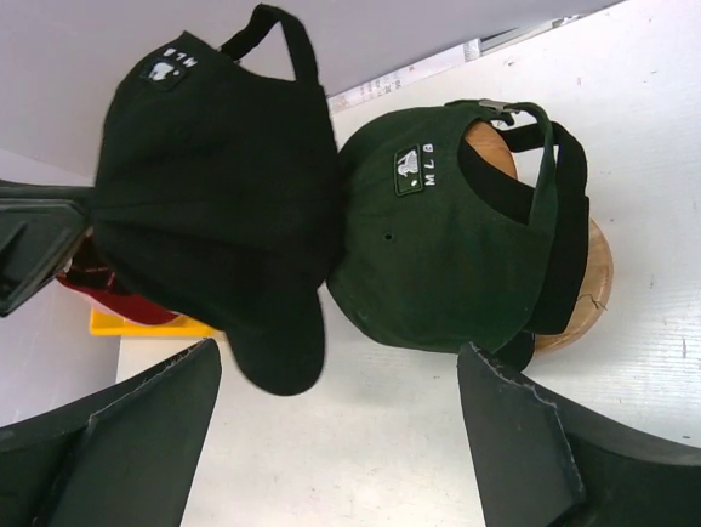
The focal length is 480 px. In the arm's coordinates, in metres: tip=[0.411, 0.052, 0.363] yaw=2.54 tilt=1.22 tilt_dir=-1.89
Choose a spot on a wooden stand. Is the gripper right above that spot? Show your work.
Wooden stand: pixel (485, 140)
Going straight down, the gripper lands at: (587, 394)
Gap right in the picture ~ 0.005 m (measured in the arm's xy plane; from this camera angle, the point appears left of the landing spot)
Gap up in the picture ~ 0.136 m
Picture right, in the arm's axes = (cos(yaw), sin(yaw)) = (cos(2.54), sin(2.54)) = (-0.824, 0.566)
Picture up, in the arm's axes = (-sin(yaw), cos(yaw)) = (-0.566, -0.824)
Move = gap right * picture right + gap up * picture up = 0.005 * (-0.824, 0.566) + 0.136 * (-0.566, -0.824) = (-0.081, -0.109) m
New position = tip + move = (0.411, 0.052) + (-0.081, -0.109) = (0.330, -0.057) m
Length of the move = sqrt((-0.081)**2 + (-0.109)**2) = 0.136 m
Lined up (within 0.02 m)? 0.136 >= 0.02, so no
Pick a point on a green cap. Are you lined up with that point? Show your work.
Green cap: pixel (439, 272)
Going straight down, the gripper lands at: (587, 394)
Gap right in the picture ~ -0.024 m
Gap up in the picture ~ 0.059 m
Picture right, in the arm's axes = (cos(yaw), sin(yaw)) = (cos(2.54), sin(2.54)) = (-0.824, 0.566)
Picture up, in the arm's axes = (-sin(yaw), cos(yaw)) = (-0.566, -0.824)
Move = gap right * picture right + gap up * picture up = -0.024 * (-0.824, 0.566) + 0.059 * (-0.566, -0.824) = (-0.014, -0.062) m
New position = tip + move = (0.411, 0.052) + (-0.014, -0.062) = (0.397, -0.010) m
Length of the move = sqrt((-0.014)**2 + (-0.062)**2) = 0.064 m
Lined up (within 0.02 m)? 0.064 >= 0.02, so no
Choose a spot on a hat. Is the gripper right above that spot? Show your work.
Hat: pixel (218, 209)
Going straight down, the gripper lands at: (587, 394)
Gap right in the picture ~ -0.110 m
Gap up in the picture ~ 0.088 m
Picture right, in the arm's axes = (cos(yaw), sin(yaw)) = (cos(2.54), sin(2.54)) = (-0.824, 0.566)
Picture up, in the arm's axes = (-sin(yaw), cos(yaw)) = (-0.566, -0.824)
Move = gap right * picture right + gap up * picture up = -0.110 * (-0.824, 0.566) + 0.088 * (-0.566, -0.824) = (0.041, -0.135) m
New position = tip + move = (0.411, 0.052) + (0.041, -0.135) = (0.452, -0.083) m
Length of the move = sqrt(0.041**2 + (-0.135)**2) = 0.141 m
Lined up (within 0.02 m)? 0.141 >= 0.02, so no
